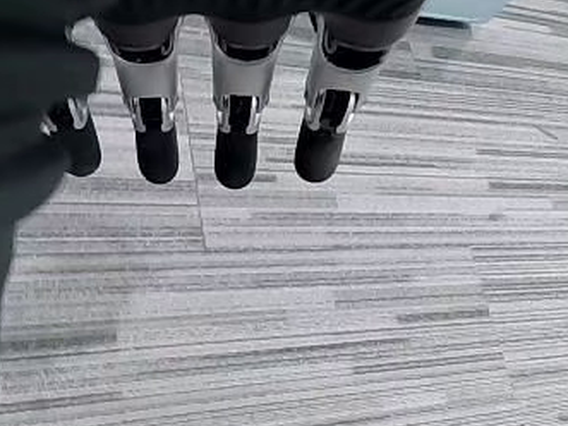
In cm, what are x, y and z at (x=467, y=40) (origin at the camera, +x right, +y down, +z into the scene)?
(34.3, -32.3, 115.8)

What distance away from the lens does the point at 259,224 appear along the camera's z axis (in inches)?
29.79

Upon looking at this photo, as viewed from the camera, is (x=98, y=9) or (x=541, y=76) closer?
(x=98, y=9)

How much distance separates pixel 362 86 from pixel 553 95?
3.902 feet

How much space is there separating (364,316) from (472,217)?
0.303 metres

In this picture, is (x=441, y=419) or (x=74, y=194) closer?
(x=74, y=194)

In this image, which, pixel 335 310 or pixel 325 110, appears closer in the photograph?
pixel 325 110

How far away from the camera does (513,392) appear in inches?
33.15

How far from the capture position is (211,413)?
61.1cm

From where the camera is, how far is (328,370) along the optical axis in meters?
0.711

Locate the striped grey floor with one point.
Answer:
[450,397]

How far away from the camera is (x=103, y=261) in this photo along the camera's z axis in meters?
0.627

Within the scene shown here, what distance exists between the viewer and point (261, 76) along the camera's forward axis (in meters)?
0.164

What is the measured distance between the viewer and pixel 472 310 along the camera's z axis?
0.874m

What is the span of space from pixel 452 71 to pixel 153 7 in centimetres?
108.7

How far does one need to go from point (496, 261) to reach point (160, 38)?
35.95 inches

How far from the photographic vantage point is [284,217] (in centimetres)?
78.1

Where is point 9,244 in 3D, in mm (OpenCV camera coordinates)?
(-26, 3, 47)
